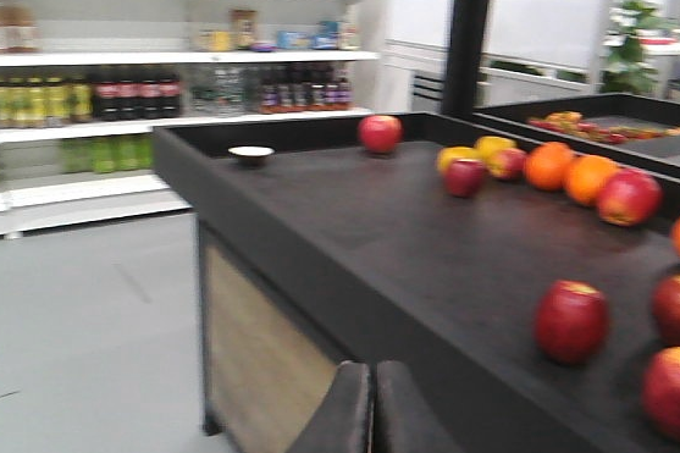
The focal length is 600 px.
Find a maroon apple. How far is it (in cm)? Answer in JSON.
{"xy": [631, 195], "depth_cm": 101.8}
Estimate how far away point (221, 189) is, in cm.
96.2
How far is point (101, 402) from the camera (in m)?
1.638
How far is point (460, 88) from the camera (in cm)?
157.6
